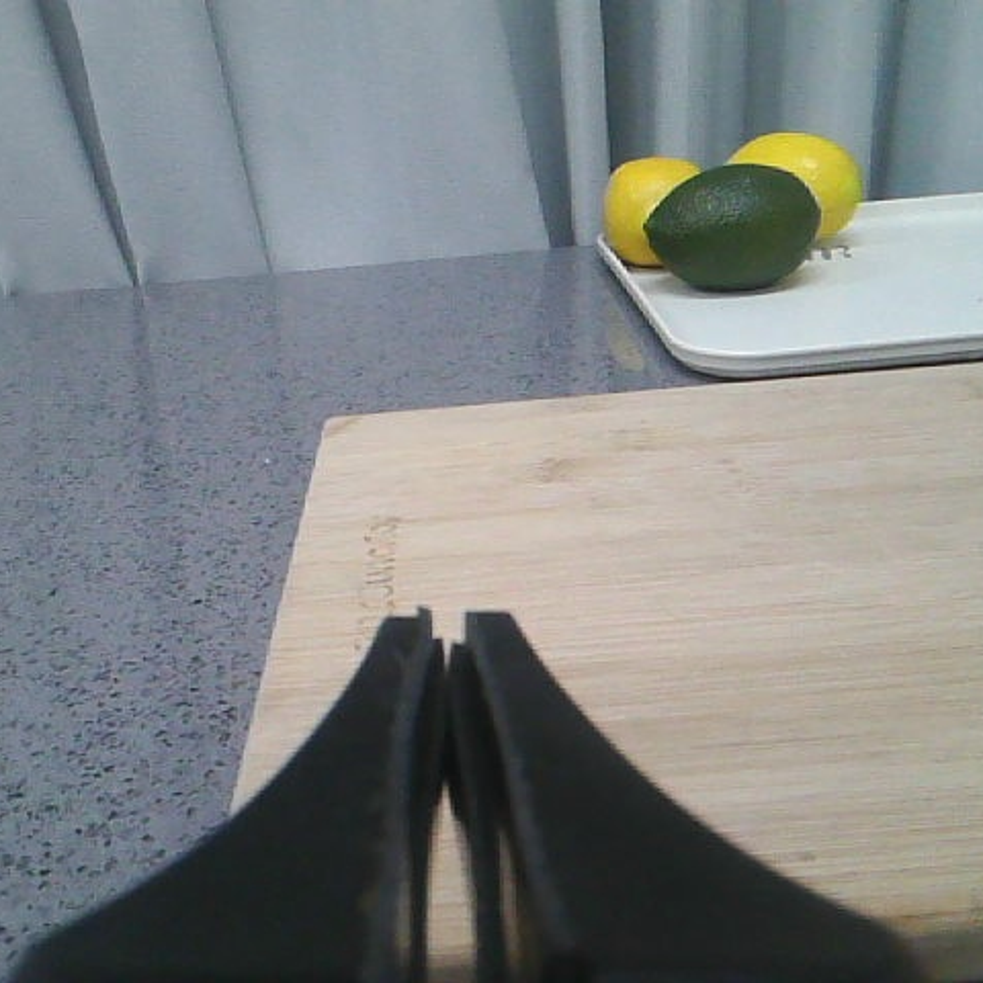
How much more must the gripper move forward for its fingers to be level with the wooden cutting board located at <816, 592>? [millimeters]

~122 mm.

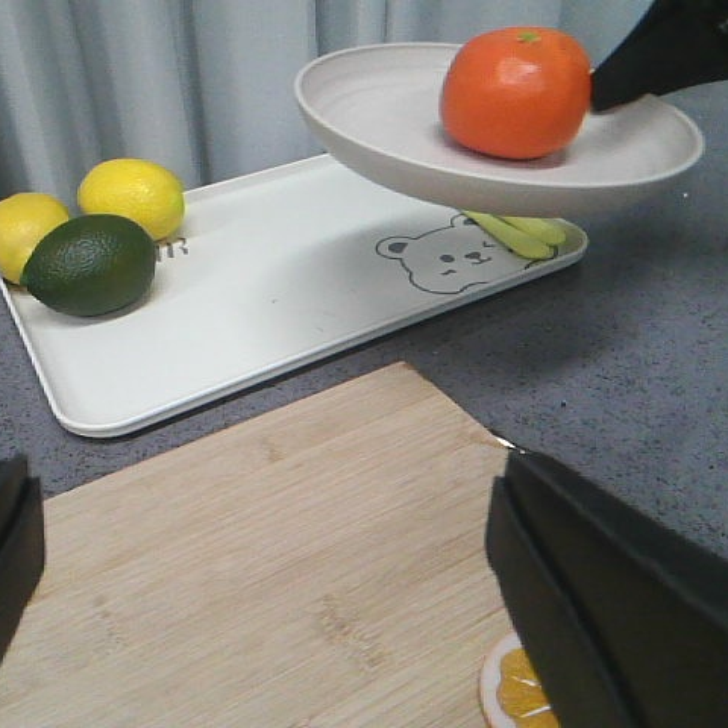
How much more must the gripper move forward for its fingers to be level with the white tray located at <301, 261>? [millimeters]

~434 mm.

